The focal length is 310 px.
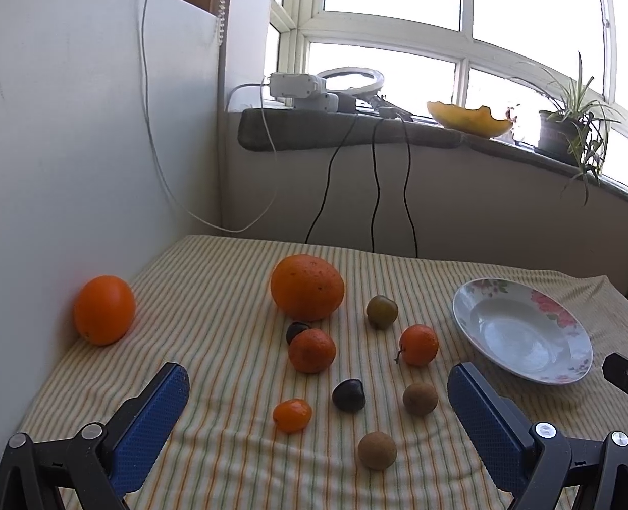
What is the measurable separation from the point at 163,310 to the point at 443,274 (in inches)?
14.28

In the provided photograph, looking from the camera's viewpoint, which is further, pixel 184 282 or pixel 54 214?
pixel 184 282

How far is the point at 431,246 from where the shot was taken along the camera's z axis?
60.4cm

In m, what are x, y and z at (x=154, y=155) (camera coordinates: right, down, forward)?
(-0.216, -0.139, 0.367)

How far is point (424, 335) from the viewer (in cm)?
24.9

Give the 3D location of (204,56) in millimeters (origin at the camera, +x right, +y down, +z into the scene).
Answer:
(-188, -345, 431)

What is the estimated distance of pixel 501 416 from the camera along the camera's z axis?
0.211 feet

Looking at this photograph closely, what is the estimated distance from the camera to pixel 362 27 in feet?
3.291

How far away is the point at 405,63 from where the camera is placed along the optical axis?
109.1cm

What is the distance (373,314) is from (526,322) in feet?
0.647

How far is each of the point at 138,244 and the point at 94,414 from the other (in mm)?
237

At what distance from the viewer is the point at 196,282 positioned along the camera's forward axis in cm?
35.5

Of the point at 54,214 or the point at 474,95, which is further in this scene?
the point at 474,95

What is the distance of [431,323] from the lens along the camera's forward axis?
31.1cm

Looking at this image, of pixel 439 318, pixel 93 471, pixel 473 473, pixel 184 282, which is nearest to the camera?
pixel 93 471

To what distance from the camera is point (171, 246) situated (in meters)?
0.435

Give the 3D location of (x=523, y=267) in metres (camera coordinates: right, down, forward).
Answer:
(0.479, 0.021, 0.592)

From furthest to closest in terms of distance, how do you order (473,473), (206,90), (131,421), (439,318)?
1. (206,90)
2. (439,318)
3. (473,473)
4. (131,421)

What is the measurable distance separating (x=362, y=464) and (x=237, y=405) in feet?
0.334

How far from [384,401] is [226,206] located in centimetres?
51.0

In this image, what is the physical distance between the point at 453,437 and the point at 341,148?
1.577 ft

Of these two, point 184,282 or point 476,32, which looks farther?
point 476,32

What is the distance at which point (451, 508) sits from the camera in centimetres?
13.3
